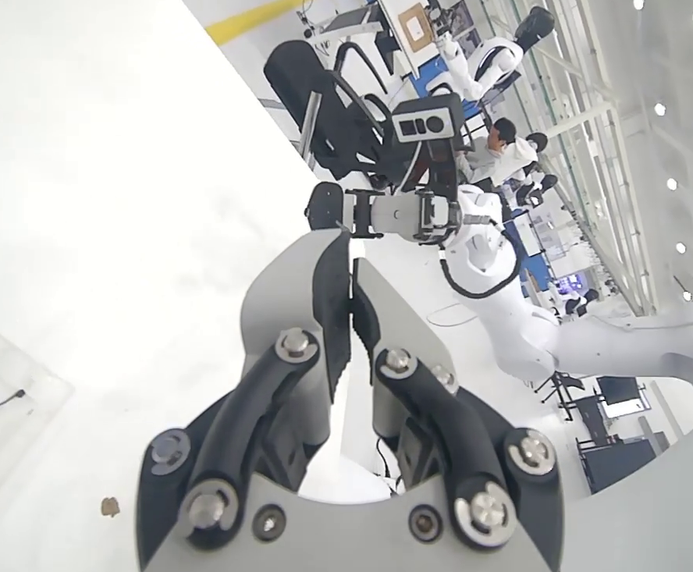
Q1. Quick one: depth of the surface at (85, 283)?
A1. 28.1 centimetres

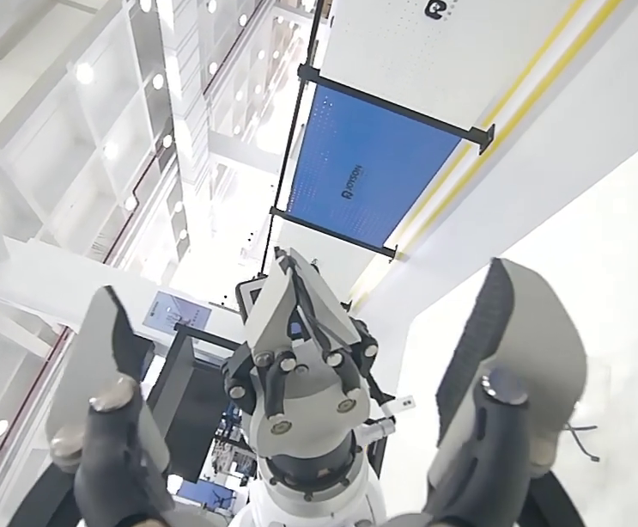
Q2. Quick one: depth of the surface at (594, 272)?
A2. 37.3 centimetres

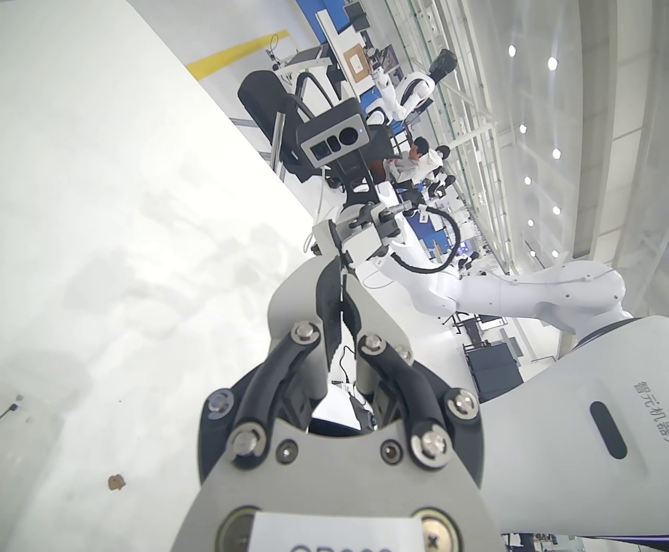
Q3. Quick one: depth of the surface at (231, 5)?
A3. 227.7 centimetres

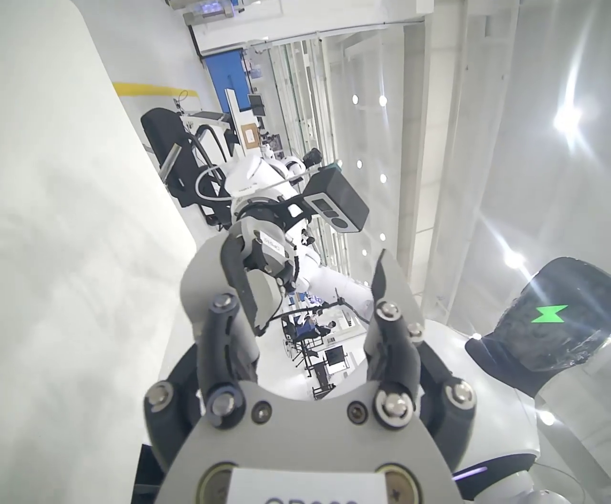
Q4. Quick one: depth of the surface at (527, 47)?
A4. 221.9 centimetres

